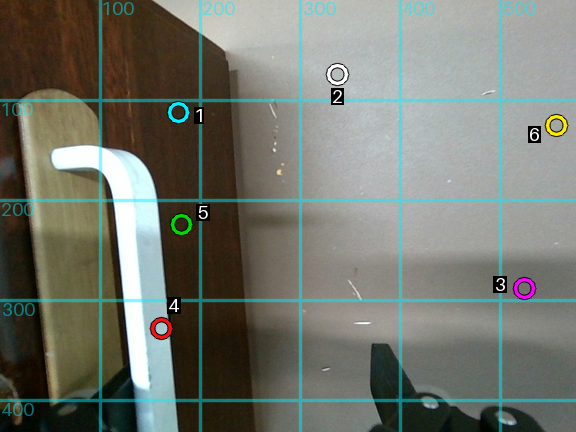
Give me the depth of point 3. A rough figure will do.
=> 21 centimetres, roughly.
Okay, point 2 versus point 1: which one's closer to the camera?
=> Should be point 1.
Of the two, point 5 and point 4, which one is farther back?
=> The more distant is point 5.
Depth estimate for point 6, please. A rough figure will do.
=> The depth is 19 centimetres.
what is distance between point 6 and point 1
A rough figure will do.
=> Around 21 centimetres.
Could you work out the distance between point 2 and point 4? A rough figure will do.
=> About 19 centimetres, straight-line.
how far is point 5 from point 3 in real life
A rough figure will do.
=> Around 21 centimetres, point to point.
